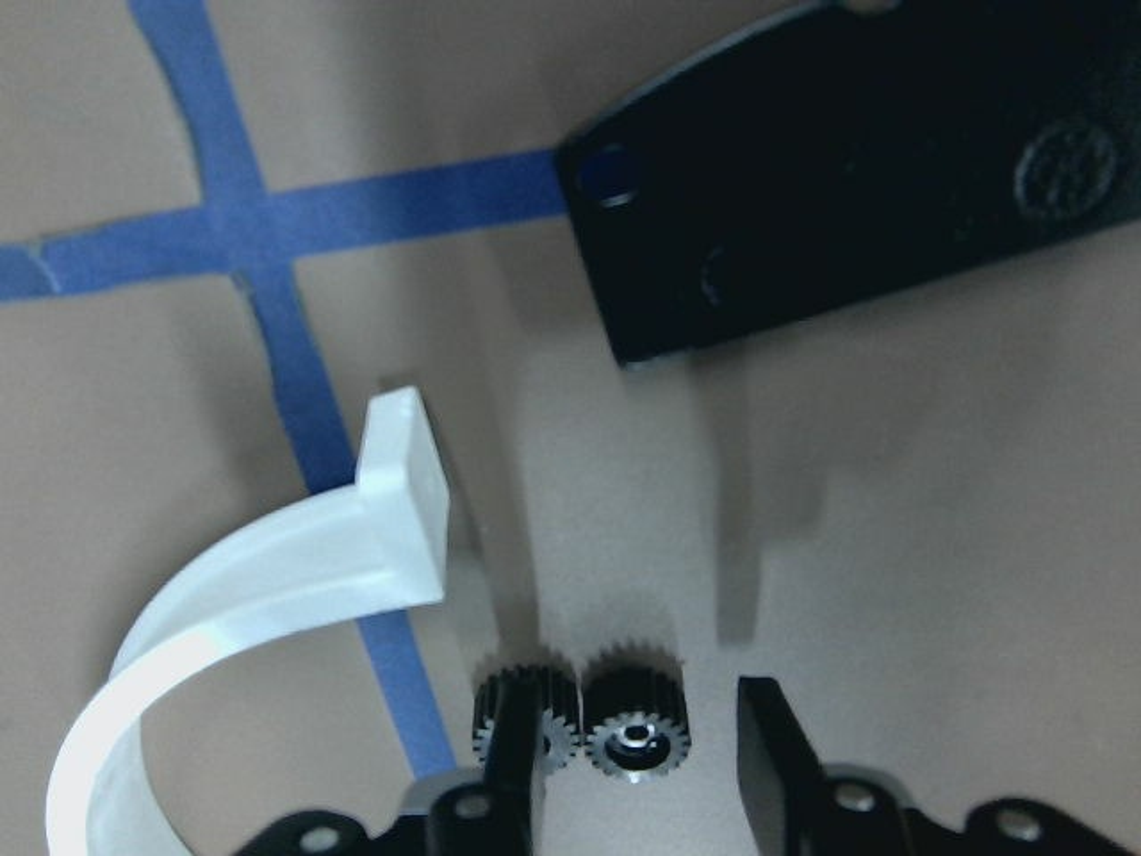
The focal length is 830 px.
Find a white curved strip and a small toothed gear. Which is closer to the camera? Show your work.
White curved strip: at (353, 551), depth ~ 13.0 cm
Small toothed gear: at (639, 740), depth ~ 16.7 cm
Comparison: 13.0 < 16.7
Closer to the camera: white curved strip
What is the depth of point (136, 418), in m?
0.14
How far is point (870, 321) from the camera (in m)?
0.13
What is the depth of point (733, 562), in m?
0.16
